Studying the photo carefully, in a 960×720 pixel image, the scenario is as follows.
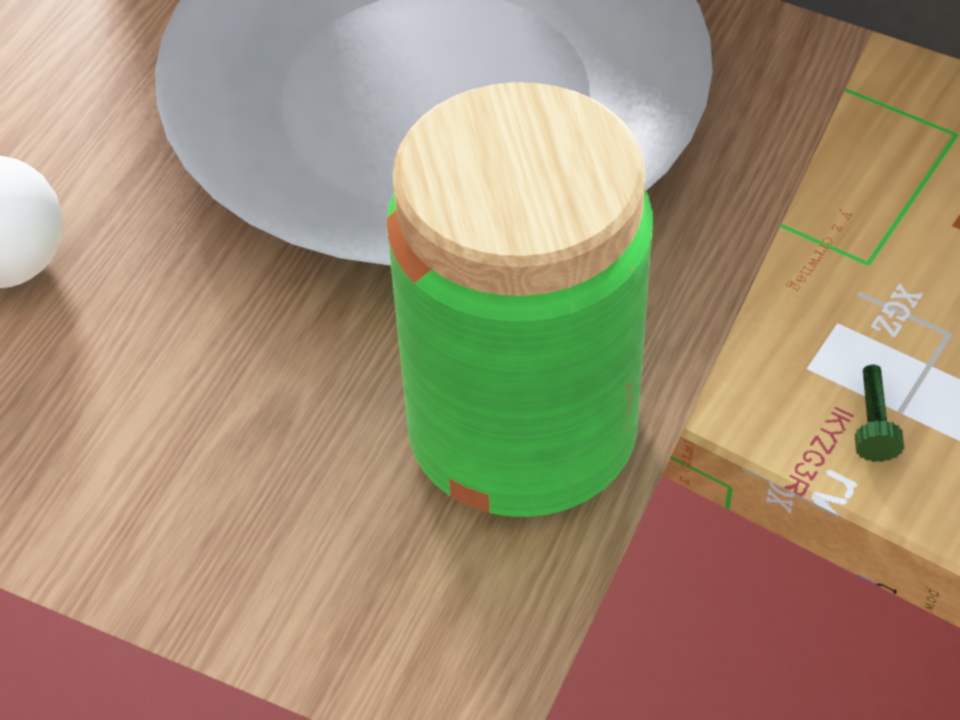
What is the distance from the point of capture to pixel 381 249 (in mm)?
570

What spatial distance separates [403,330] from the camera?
48.8 cm

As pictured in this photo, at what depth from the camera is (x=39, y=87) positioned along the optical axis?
2.127 ft

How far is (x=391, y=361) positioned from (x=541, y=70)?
0.137 m

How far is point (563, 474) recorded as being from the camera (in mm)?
510

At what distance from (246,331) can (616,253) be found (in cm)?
16.8

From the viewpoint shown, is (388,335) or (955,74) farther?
(955,74)

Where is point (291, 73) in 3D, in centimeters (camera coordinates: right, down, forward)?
(-6.8, -10.3, 64.3)

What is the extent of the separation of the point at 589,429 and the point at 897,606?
2.459 ft

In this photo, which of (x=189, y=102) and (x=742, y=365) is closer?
(x=742, y=365)

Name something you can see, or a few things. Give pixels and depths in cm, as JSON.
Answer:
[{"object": "plate", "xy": [370, 69], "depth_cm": 64.4}]

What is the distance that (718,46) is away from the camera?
652 millimetres

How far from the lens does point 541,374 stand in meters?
0.469

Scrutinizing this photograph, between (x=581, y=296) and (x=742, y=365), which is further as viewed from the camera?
(x=742, y=365)

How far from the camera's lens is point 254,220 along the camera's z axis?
22.63 inches

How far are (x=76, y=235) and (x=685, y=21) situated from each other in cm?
22.4

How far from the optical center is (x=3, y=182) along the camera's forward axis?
0.563 m

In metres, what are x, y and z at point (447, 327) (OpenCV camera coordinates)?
(-0.008, -0.008, 0.462)
